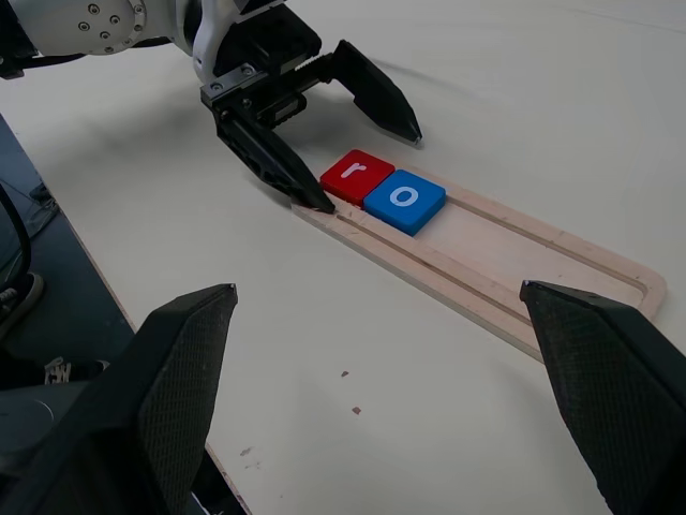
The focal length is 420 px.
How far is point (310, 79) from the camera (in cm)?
25.7
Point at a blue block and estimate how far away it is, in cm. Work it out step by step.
Location: (405, 201)
Edges: (378, 187), (434, 215)
Size in pixels = √((434 − 378)² + (215 − 187)²) = 63 px
True size ≈ 3.4 cm
Distance = focal length × true size ÷ size in pixels = 420 × 3.4 ÷ 63 = 22.7 cm
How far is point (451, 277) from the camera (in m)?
0.19
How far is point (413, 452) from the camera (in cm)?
15.0
